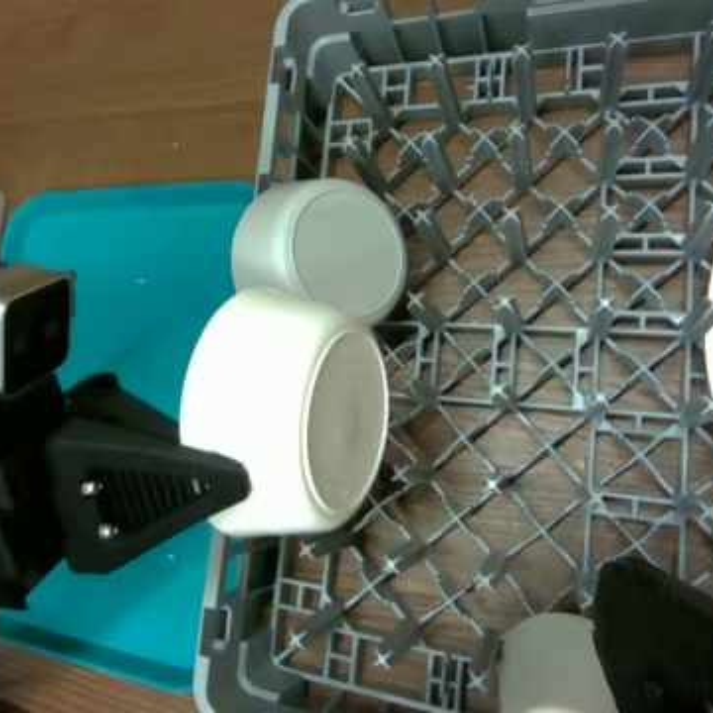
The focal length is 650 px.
1. For alignment with the white bowl at <284, 399>, what lateral step should the arm take (m)?
Left 0.004 m.
2. How far forward along the tool axis does the white bowl at <284, 399> sit relative to the gripper's fingertips?
[1] 0.096 m
[2] 0.144 m
[3] 0.064 m
[2] 0.144 m
